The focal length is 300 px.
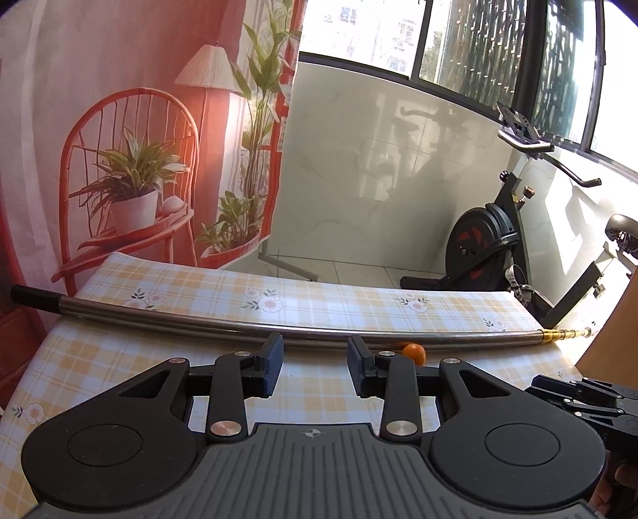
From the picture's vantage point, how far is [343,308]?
1.588 feet

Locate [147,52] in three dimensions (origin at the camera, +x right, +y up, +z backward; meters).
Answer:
(-0.343, 0.452, -0.421)

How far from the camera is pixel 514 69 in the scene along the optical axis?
1.217 metres

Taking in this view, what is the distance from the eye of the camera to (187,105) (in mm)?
604

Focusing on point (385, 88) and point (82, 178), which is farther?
point (385, 88)

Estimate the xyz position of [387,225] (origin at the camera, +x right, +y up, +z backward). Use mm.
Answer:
(392, 236, -1527)

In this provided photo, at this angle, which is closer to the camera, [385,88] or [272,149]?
[272,149]

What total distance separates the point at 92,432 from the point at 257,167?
3.482 ft

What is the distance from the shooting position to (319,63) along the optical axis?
3.591 ft

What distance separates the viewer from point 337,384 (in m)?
0.345

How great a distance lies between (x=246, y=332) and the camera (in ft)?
1.195

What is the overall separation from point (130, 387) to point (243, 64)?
913 millimetres

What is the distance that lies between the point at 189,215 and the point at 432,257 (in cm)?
136.2

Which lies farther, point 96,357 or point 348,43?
point 348,43

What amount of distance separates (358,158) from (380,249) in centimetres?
51.5

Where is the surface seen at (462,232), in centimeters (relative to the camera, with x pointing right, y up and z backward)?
(74.9, 19.1, -136.0)

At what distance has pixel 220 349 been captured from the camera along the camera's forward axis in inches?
14.00

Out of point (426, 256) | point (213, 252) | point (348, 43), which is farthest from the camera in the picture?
point (426, 256)

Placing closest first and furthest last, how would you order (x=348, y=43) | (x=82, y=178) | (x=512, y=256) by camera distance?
1. (x=82, y=178)
2. (x=512, y=256)
3. (x=348, y=43)

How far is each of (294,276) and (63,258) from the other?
3.461 feet

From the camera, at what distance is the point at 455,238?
1413mm

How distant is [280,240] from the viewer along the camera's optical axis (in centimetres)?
147.7

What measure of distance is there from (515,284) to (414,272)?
874mm
